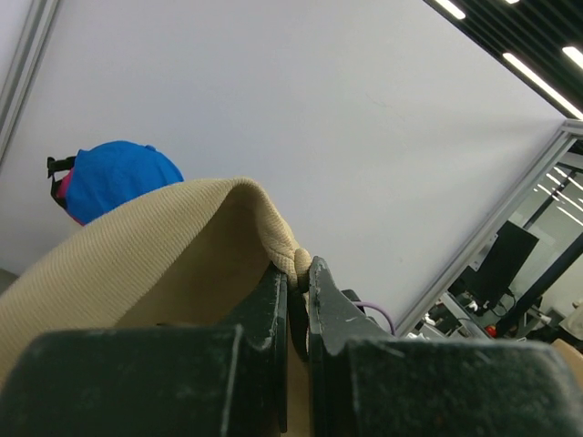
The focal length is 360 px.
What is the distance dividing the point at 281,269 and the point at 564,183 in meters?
6.062

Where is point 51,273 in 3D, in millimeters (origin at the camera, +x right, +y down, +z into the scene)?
(-75, 17, 108)

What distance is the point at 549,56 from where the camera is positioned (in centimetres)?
308.2

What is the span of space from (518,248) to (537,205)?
5097 mm

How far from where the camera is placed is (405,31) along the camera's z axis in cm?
70.4

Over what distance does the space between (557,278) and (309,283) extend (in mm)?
5304

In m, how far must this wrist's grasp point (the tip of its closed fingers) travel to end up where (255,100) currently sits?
0.646

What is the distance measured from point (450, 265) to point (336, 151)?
1.389ft

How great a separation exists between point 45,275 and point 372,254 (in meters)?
0.820

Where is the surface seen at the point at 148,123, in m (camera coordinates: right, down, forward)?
(-0.306, -0.199, 0.735)

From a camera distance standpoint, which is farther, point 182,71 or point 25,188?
point 25,188

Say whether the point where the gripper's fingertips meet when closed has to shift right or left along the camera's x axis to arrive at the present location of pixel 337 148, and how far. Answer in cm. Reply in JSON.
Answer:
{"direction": "right", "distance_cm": 9.0}

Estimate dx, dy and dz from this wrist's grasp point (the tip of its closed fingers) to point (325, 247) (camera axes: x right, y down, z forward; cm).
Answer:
(7.0, 4.9, 71.5)

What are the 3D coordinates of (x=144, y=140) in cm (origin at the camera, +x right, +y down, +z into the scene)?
(-32.0, -16.5, 74.7)

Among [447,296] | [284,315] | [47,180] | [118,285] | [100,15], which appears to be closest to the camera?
[284,315]

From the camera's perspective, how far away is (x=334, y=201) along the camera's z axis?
824 mm

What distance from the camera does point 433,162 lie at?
80.8cm

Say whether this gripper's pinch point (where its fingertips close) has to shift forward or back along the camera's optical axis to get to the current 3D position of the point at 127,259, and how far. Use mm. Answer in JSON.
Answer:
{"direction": "back", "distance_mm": 38}

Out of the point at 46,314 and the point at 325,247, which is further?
the point at 325,247

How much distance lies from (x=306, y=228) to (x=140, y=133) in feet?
1.365

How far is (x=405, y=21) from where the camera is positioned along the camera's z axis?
2.290 feet

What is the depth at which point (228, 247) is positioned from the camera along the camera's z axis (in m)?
0.143

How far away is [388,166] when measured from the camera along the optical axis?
0.803 m

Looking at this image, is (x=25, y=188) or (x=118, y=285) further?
(x=25, y=188)

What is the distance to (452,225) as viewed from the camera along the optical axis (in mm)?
869

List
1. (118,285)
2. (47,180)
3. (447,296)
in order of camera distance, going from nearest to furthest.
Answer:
(118,285) → (47,180) → (447,296)

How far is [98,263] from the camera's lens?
4.29 inches
